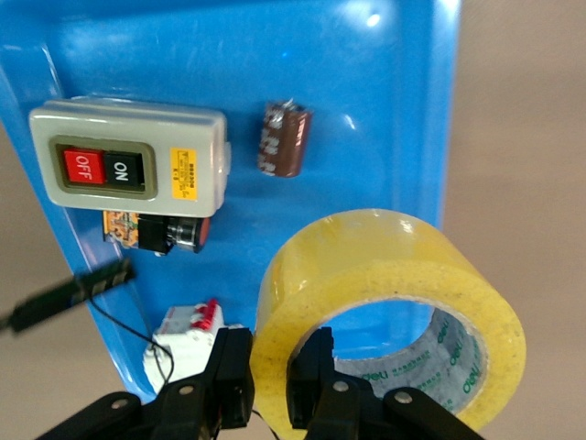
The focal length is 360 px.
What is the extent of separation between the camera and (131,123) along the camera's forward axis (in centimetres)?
18.6

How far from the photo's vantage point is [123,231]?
239 mm

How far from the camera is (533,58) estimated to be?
0.22 metres

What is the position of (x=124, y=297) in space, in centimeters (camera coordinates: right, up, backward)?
(-13.7, -5.9, -28.1)

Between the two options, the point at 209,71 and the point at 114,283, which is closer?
the point at 209,71

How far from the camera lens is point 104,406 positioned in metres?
0.09

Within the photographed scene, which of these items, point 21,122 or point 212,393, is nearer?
point 212,393

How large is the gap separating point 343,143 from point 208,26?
0.11 meters

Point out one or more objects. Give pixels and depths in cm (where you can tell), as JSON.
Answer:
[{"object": "tray", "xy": [184, 55], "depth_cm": 21.7}, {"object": "brown capacitor", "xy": [282, 139], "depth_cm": 21.6}, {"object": "yellow ring", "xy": [389, 297]}]

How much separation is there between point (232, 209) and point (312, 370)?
0.565 ft

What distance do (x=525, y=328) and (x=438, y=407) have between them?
0.30 m

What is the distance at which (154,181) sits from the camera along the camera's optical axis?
0.20m

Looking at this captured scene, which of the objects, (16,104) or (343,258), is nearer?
(343,258)

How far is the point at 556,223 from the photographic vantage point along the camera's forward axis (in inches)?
10.90

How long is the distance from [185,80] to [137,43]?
0.03m

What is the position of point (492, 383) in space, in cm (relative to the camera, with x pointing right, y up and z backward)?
(6.8, -5.6, -12.3)

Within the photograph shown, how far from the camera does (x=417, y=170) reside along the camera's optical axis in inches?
9.10

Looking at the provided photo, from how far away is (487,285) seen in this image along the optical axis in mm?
107
